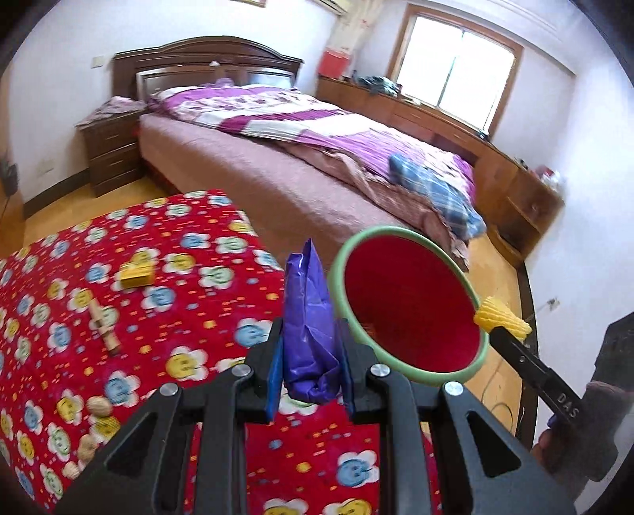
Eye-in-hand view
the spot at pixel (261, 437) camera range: 6.1 in
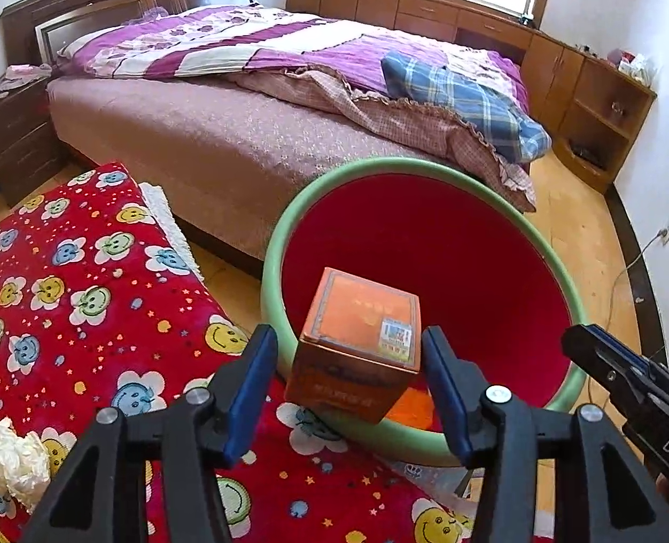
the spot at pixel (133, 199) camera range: 10.5 in
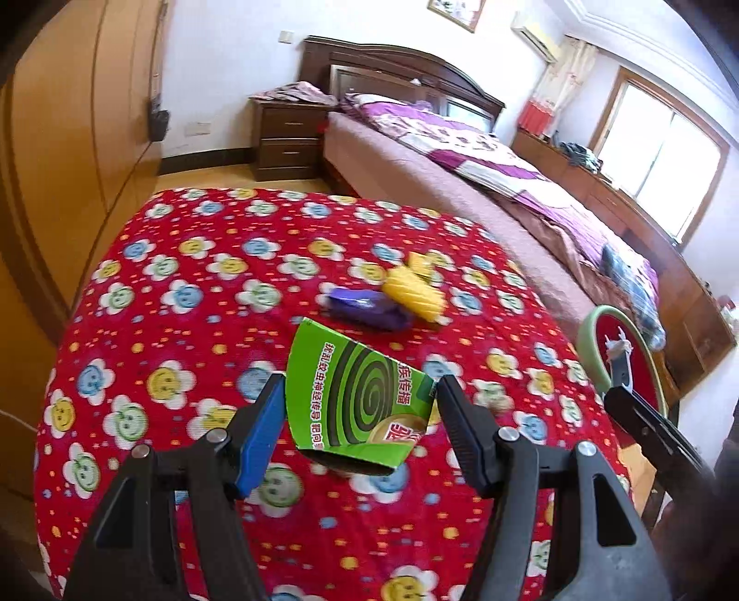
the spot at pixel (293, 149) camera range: 58.7 in
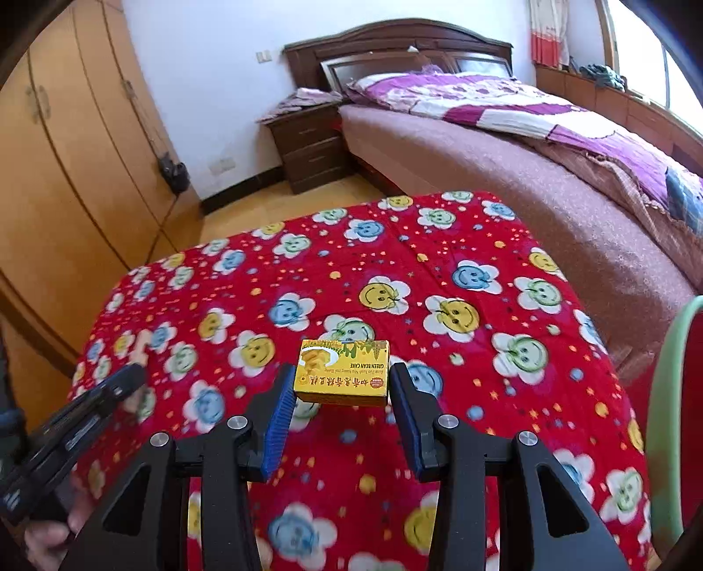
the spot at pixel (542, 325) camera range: 5.9 in
